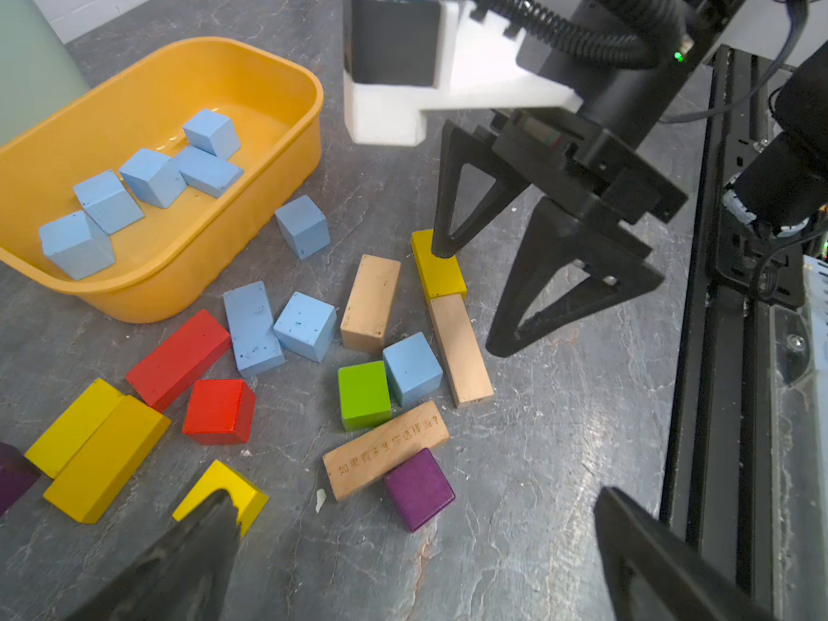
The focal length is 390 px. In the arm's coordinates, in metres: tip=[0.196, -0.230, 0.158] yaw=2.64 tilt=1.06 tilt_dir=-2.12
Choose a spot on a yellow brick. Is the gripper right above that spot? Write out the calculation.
Yellow brick: at (441, 279)
Going straight down, the gripper lands at: (397, 528)
Offset right in the picture ≈ 0.030 m
Offset up in the picture ≈ 0.153 m
Picture right, in the arm's axes = (cos(yaw), sin(yaw)) = (cos(2.64), sin(2.64)) = (-0.877, 0.481)
Picture up, in the arm's axes = (-sin(yaw), cos(yaw)) = (-0.481, -0.877)
Move = offset right × picture right + offset up × picture up = 0.030 × (-0.877, 0.481) + 0.153 × (-0.481, -0.877) = (-0.100, -0.120) m
Target = tip + move = (0.196, -0.230) + (-0.100, -0.120) = (0.096, -0.350) m
Distance to move = √((-0.100)² + (-0.120)²) = 0.156 m
Lined up (within 0.02 m)? 0.156 ≥ 0.02, so no
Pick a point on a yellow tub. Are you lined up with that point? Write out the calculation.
Yellow tub: at (136, 303)
Going straight down, the gripper lands at: (397, 528)
Offset right in the picture ≈ -0.169 m
Offset up in the picture ≈ 0.114 m
Picture right, in the arm's axes = (cos(yaw), sin(yaw)) = (cos(2.64), sin(2.64)) = (-0.877, 0.481)
Picture up, in the arm's axes = (-sin(yaw), cos(yaw)) = (-0.481, -0.877)
Move = offset right × picture right + offset up × picture up = -0.169 × (-0.877, 0.481) + 0.114 × (-0.481, -0.877) = (0.093, -0.181) m
Target = tip + move = (0.196, -0.230) + (0.093, -0.181) = (0.289, -0.411) m
Distance to move = √(0.093² + (-0.181)²) = 0.203 m
Lined up (within 0.02 m)? 0.203 ≥ 0.02, so no
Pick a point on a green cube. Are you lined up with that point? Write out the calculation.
Green cube: at (364, 395)
Going straight down, the gripper lands at: (397, 528)
Offset right in the picture ≈ -0.022 m
Offset up in the picture ≈ 0.063 m
Picture right, in the arm's axes = (cos(yaw), sin(yaw)) = (cos(2.64), sin(2.64)) = (-0.877, 0.481)
Picture up, in the arm's axes = (-sin(yaw), cos(yaw)) = (-0.481, -0.877)
Move = offset right × picture right + offset up × picture up = -0.022 × (-0.877, 0.481) + 0.063 × (-0.481, -0.877) = (-0.011, -0.066) m
Target = tip + move = (0.196, -0.230) + (-0.011, -0.066) = (0.185, -0.296) m
Distance to move = √((-0.011)² + (-0.066)²) = 0.067 m
Lined up (within 0.02 m)? 0.067 ≥ 0.02, so no
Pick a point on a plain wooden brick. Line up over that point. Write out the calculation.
Plain wooden brick: at (460, 350)
Going straight down, the gripper lands at: (397, 528)
Offset right in the picture ≈ 0.041 m
Offset up in the picture ≈ 0.099 m
Picture right, in the arm's axes = (cos(yaw), sin(yaw)) = (cos(2.64), sin(2.64)) = (-0.877, 0.481)
Picture up, in the arm's axes = (-sin(yaw), cos(yaw)) = (-0.481, -0.877)
Move = offset right × picture right + offset up × picture up = 0.041 × (-0.877, 0.481) + 0.099 × (-0.481, -0.877) = (-0.084, -0.067) m
Target = tip + move = (0.196, -0.230) + (-0.084, -0.067) = (0.112, -0.297) m
Distance to move = √((-0.084)² + (-0.067)²) = 0.107 m
Lined up before the move (within 0.02 m)? 0.107 ≥ 0.02, so no
